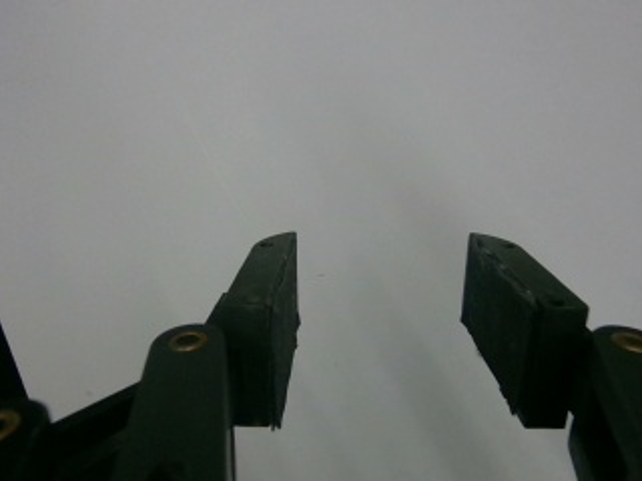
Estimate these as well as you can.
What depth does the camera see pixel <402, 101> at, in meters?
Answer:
0.240 meters.
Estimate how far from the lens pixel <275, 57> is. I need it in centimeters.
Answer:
25.0 centimeters.
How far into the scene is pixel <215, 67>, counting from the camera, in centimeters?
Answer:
24.8 centimeters.
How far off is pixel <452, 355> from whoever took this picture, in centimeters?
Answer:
19.8 centimeters.
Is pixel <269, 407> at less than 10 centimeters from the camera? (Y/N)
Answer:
Y.
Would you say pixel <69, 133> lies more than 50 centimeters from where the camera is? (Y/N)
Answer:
N.
